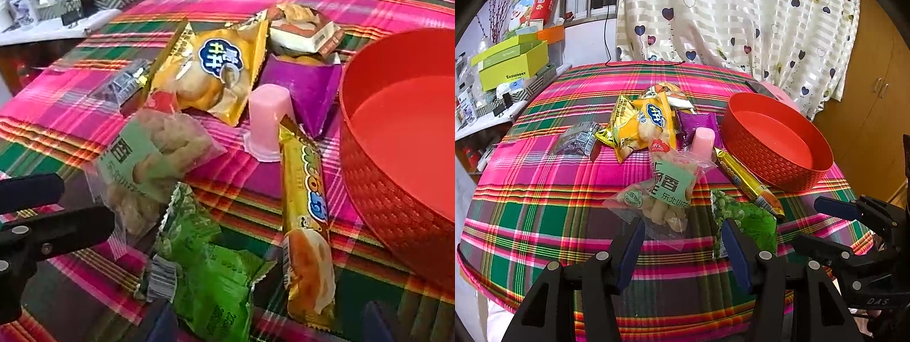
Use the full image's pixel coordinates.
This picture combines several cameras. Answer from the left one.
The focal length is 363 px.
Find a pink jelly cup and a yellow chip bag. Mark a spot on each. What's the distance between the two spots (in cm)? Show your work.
Pink jelly cup: pixel (266, 120), depth ≈ 23.0 cm
Yellow chip bag: pixel (216, 73), depth ≈ 26.5 cm
Offset across the image ≈ 6.1 cm
Depth offset = 26.5 − 23.0 = 3.5 cm
Straight-line distance = √(offset across the image² + depth offset²) = √(6.1² + 3.5²) = 7.0 cm
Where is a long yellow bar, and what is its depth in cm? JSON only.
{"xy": [307, 221], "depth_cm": 17.9}
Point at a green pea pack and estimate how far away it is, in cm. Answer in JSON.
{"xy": [210, 280], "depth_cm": 15.5}
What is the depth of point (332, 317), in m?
0.162
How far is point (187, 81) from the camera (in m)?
0.262
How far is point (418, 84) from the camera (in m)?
0.271
